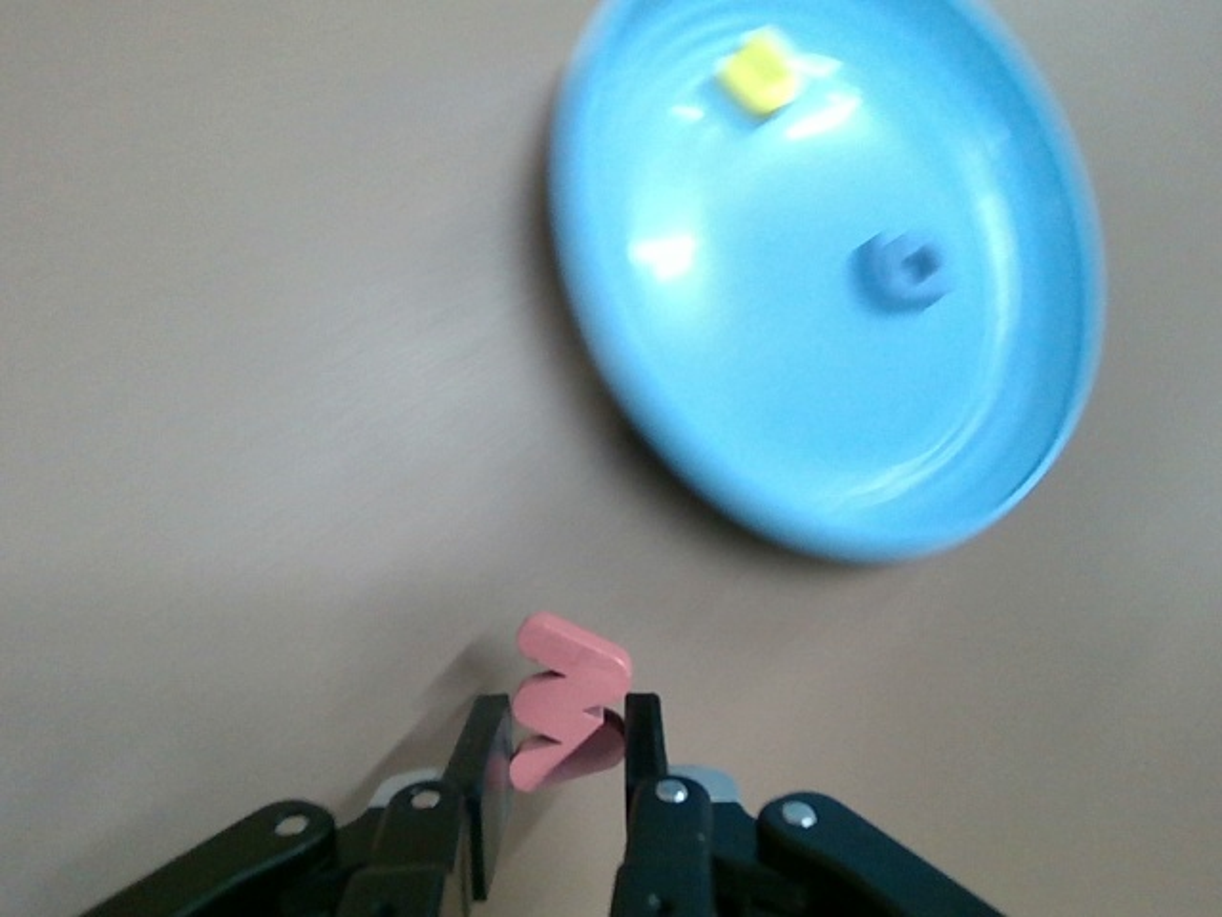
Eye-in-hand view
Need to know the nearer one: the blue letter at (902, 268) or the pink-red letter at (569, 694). the pink-red letter
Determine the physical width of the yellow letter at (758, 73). 0.022 m
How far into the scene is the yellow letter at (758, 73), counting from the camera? 0.235 m
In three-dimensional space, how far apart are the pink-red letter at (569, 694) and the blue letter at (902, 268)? 0.185 m
